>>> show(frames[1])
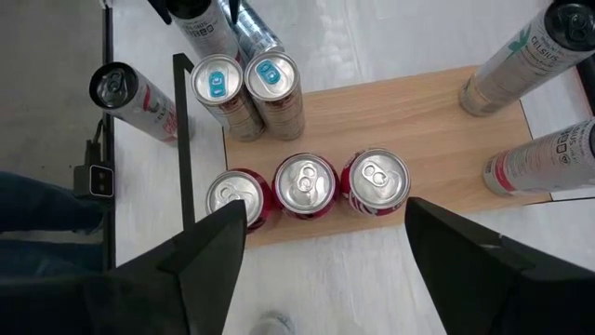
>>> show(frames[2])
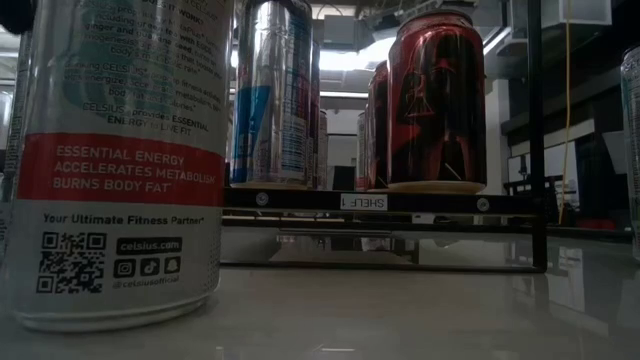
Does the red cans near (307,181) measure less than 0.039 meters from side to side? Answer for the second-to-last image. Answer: Nope.
